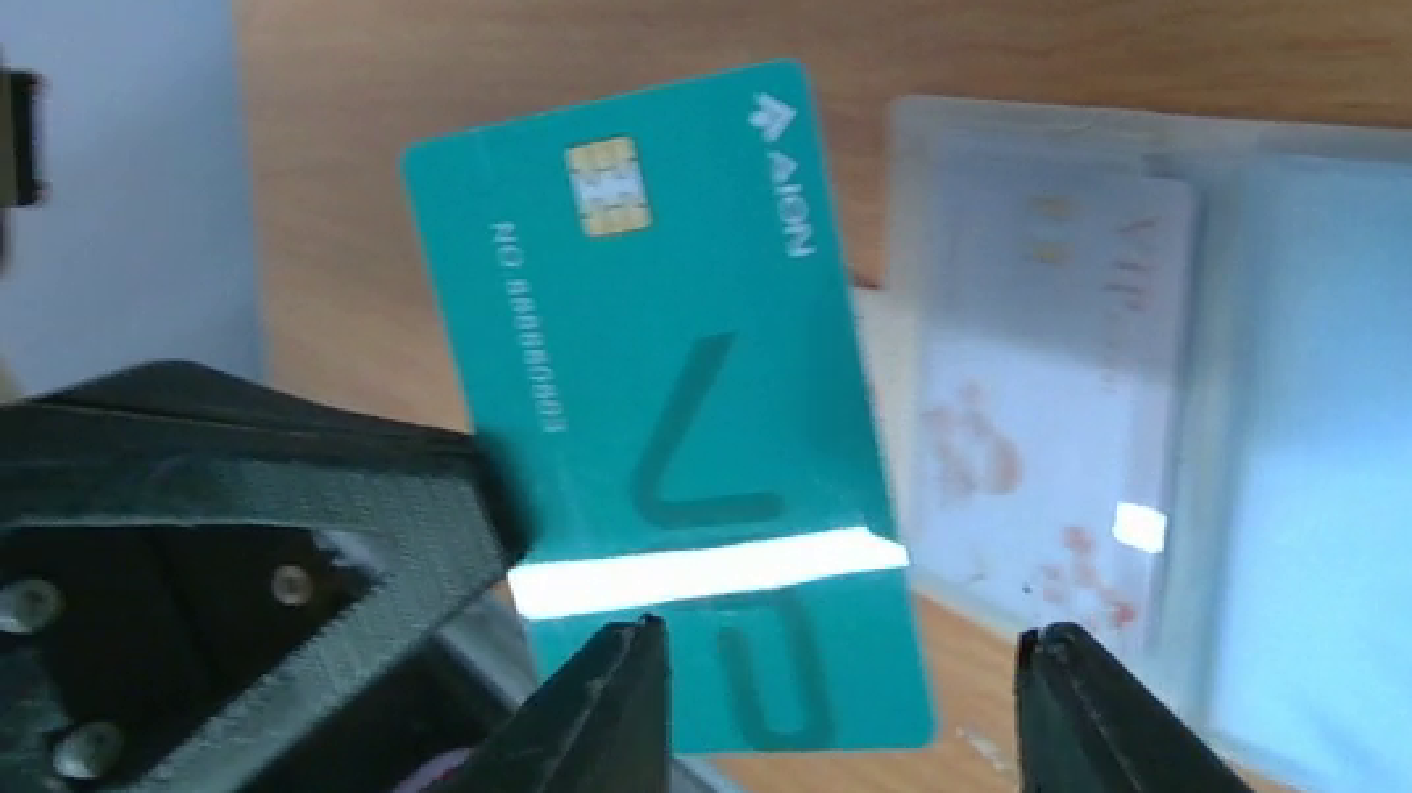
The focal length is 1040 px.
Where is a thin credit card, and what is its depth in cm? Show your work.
Location: (636, 251)
Edge pixels: (601, 100), (733, 748)
Size in the image = sqrt((733 - 601)^2 + (748 - 100)^2) = 661 px
Real size: about 8.3 cm
Depth = focal length * real size / size in the image = 1040 * 8.3 / 661 = 13.1 cm
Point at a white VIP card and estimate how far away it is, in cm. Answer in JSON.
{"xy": [1057, 251], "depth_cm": 18.1}
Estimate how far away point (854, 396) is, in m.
0.121
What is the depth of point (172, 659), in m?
0.147
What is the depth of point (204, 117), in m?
0.620
